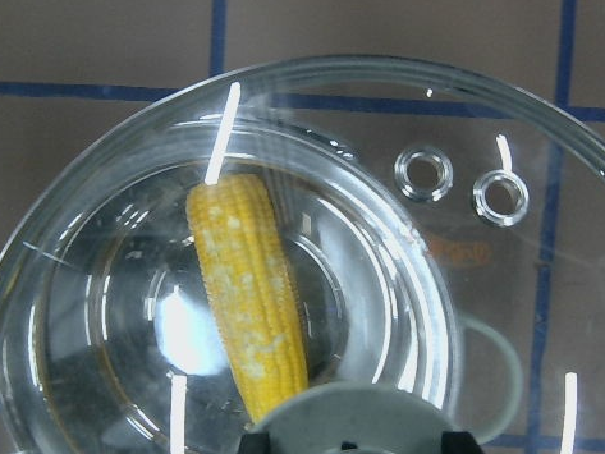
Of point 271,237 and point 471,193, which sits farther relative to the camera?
point 471,193

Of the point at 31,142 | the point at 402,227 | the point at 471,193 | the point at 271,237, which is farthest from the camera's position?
the point at 31,142

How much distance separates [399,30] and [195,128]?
0.818 feet

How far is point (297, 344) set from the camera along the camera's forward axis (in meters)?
0.336

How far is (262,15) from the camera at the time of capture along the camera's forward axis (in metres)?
0.419

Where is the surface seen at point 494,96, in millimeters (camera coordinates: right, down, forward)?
(64, -44, 197)

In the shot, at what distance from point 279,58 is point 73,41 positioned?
5.79 inches

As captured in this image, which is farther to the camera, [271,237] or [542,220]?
[542,220]

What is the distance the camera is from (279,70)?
0.657 ft

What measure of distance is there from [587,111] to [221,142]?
30.2cm

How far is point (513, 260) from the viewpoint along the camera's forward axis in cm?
42.0

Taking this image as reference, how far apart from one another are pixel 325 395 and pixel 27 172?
35.5cm

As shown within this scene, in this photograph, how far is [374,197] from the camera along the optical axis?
262mm

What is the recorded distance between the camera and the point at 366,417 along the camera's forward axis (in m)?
0.155

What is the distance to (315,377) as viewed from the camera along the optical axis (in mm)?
342

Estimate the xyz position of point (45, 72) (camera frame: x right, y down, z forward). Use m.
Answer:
(-0.184, -0.111, 0.430)

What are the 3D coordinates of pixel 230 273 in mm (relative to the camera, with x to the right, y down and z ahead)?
(-39, 25, 321)

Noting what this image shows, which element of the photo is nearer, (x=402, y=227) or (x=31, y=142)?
(x=402, y=227)

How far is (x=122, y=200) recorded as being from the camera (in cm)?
22.6

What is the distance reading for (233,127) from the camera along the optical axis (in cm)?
21.5

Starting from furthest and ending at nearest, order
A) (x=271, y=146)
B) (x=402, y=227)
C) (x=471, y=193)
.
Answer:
(x=471, y=193), (x=402, y=227), (x=271, y=146)

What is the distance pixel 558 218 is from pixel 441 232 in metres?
0.083

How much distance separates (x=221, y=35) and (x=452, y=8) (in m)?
0.161
